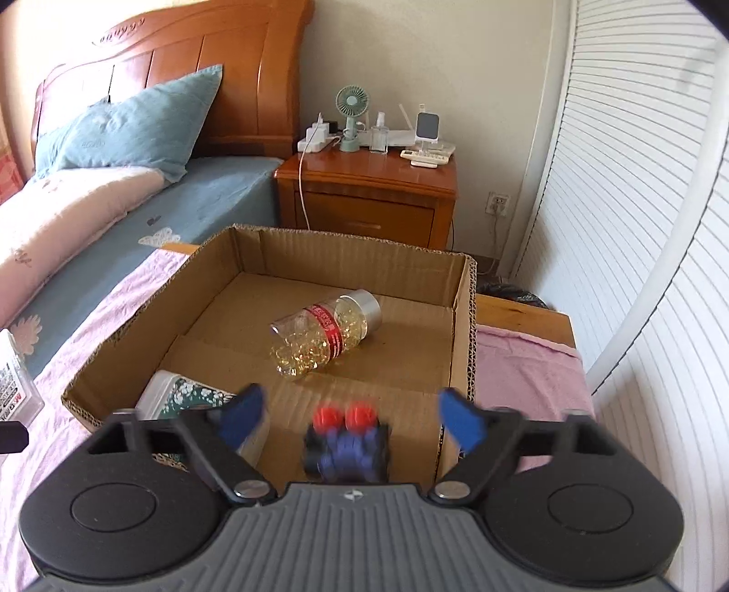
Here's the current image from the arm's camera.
Q1. When you look at this picture and think about how far things are from the camera, which would you say is nearer, the spot at (531, 184) or the spot at (90, 333)?
A1. The spot at (90, 333).

Q2. Which is closer to the camera if you compare the spot at (194, 308) and the spot at (607, 253)?
A2. The spot at (194, 308).

Q3. How far does the spot at (293, 167) lie from the point of view of this shot?
A3. 83.7 cm.

Q4. i need the depth for the spot at (169, 309)
A4. 26.8 cm.

Q5. So how far away from us is the spot at (429, 31) in this picture?
A5. 78.2 cm.

